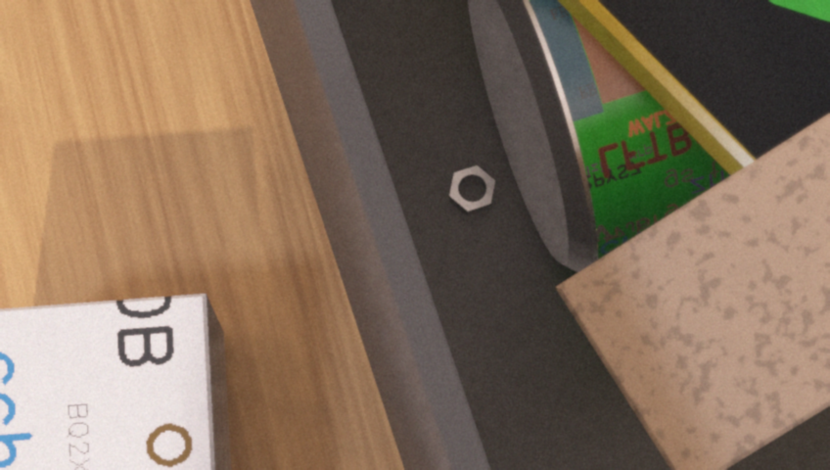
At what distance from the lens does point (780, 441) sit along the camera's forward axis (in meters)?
0.437

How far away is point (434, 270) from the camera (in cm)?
44.7

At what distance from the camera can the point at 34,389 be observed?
1.321 feet

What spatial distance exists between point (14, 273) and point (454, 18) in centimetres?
11.9

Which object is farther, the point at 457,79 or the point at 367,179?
the point at 457,79

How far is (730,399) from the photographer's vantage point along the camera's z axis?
32.2 centimetres

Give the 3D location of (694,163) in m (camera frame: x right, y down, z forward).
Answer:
(0.056, -0.014, 0.389)

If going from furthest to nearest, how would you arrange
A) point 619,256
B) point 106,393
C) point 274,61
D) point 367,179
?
point 274,61, point 106,393, point 619,256, point 367,179

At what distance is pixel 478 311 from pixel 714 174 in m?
0.076

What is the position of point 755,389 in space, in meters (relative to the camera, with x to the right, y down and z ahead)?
(0.056, 0.025, 0.321)

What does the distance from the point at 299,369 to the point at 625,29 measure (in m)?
0.119

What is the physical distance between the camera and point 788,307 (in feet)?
1.052

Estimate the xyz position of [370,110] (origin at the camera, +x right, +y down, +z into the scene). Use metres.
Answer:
(-0.010, -0.029, 0.457)

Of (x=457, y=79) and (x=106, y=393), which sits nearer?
(x=106, y=393)

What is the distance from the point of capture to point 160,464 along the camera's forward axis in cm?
39.9

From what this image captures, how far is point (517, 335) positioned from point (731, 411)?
125 millimetres

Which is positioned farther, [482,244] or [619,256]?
[482,244]

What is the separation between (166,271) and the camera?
451 mm

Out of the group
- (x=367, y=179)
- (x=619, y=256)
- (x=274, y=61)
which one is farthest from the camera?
(x=274, y=61)

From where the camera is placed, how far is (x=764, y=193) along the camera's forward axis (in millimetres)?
321

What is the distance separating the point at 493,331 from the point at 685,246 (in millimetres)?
125

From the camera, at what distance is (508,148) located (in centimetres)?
44.4

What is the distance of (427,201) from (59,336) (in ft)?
0.309
